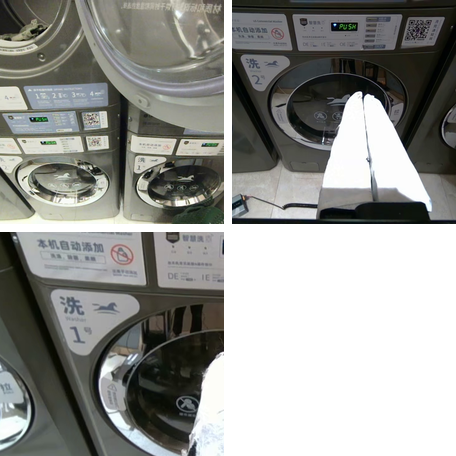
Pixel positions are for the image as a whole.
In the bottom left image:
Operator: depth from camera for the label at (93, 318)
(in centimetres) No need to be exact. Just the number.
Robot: 67
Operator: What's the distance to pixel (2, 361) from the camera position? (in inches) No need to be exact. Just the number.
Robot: 33
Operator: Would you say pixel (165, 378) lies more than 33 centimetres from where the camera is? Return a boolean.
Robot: true
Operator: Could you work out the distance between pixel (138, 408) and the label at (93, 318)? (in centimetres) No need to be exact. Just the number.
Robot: 26
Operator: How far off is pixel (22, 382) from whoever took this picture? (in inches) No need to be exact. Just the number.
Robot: 35
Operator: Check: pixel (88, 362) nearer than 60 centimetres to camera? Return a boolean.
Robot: false
